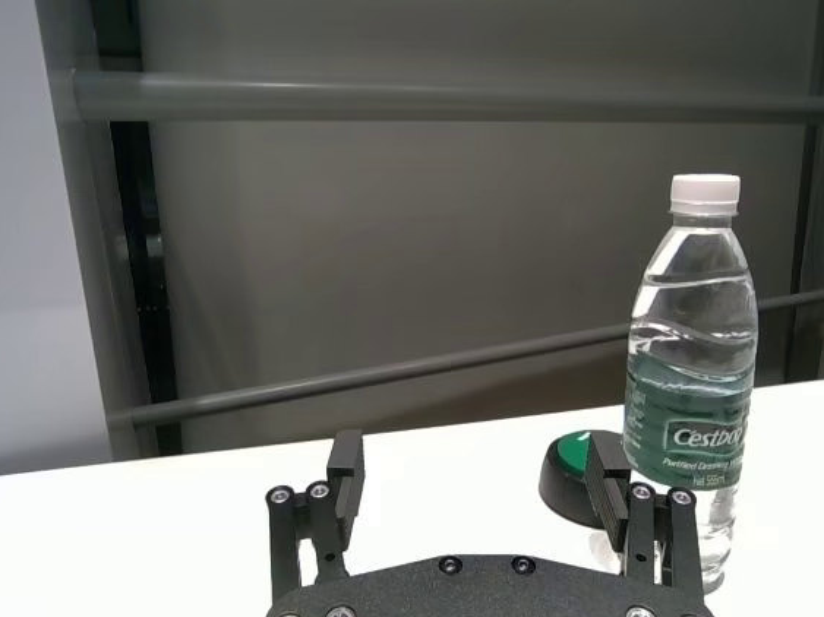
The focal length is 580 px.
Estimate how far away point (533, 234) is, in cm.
98.5
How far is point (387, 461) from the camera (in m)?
0.447
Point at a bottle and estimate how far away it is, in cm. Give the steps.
Pixel: (691, 379)
Edge pixels: (627, 377), (752, 386)
Size in the image = √((752 − 627)² + (386 − 377)²) = 125 px
Physical size ≈ 5.9 cm
Depth = focal length × physical size ÷ size in the image = 580 × 5.9 ÷ 125 = 27.4 cm
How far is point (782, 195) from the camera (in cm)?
122.0
